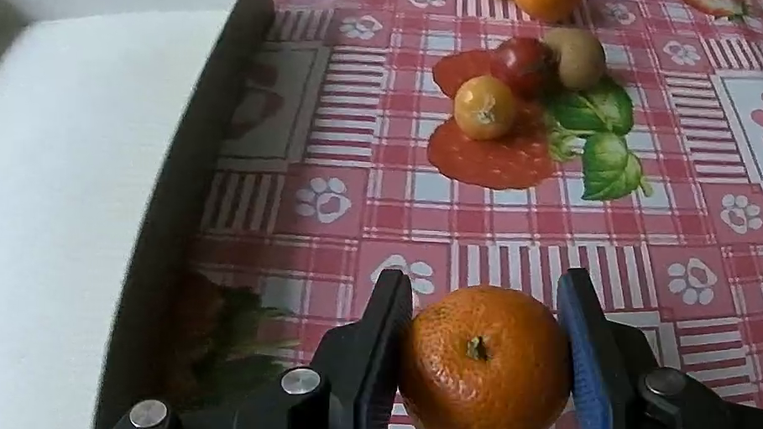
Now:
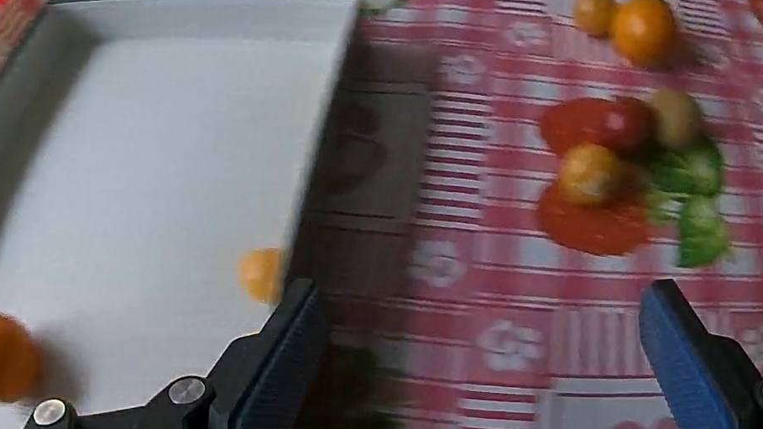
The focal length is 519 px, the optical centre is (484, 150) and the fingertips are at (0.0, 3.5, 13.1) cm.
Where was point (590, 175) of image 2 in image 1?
[480, 102]
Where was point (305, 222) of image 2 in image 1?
[193, 164]
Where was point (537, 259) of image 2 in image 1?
[431, 194]
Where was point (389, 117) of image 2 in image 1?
[288, 71]
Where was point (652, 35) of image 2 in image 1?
out of view
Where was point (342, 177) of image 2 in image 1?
[237, 125]
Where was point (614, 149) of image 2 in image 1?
[509, 85]
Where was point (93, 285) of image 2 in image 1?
out of view
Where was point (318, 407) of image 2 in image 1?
[192, 350]
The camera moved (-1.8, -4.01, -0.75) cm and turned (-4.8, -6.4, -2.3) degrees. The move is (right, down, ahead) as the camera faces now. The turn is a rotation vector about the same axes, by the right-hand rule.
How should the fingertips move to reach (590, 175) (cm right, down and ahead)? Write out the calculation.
In image 1: (480, 102)
Lens distortion: small
With the camera's turn undone = (480, 102) rotated by (4.8, 6.4, 2.3) degrees = (541, 58)
Disparity in y = 58 - 175 = -117 px
Pixels from centre = 58 - 150 = -92 px
Depth = (focal length * move down - pixels from centre * move ahead) / disparity = (519 * (-4.01) - (-92) * (-0.75)) / (-117) = (-2081.19 - 69) / (-117) = -2150.19 / (-117) = 18.4 cm
Right of the camera = (x - centre x) * depth / focal length = (590 - 484) * 18.4 / 519 = 3.8 cm
Down from the camera = (y - centre y) * depth / focal length = (175 - 150) * 18.4 / 519 = 0.9 cm
Offset = (right, down, depth) - fingertips = (3.8, 0.9, 18.4) - (0.0, 3.5, 13.1) = (3.8, -2.6, 5.3) cm
Between the fingers? no
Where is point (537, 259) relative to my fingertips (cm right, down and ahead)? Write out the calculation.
In image 1: (431, 194)
Lens distortion: small
With the camera's turn undone = (431, 194) rotated by (4.8, 6.4, 2.3) degrees = (488, 149)
Disparity in y = 149 - 259 = -110 px
Pixels from centre = 149 - 150 = -1 px
Depth = (focal length * move down - pixels from centre * move ahead) / disparity = (519 * (-4.01) - (-1) * (-0.75)) / (-110) = (-2081.19 - 0.75) / (-110) = -2081.94 / (-110) = 18.9 cm
Right of the camera = (x - centre x) * depth / focal length = (537 - 484) * 18.9 / 519 = 1.9 cm
Down from the camera = (y - centre y) * depth / focal length = (259 - 150) * 18.9 / 519 = 4.0 cm
Offset = (right, down, depth) - fingertips = (1.9, 4.0, 18.9) - (0.0, 3.5, 13.1) = (1.9, 0.5, 5.8) cm
Between the fingers? no
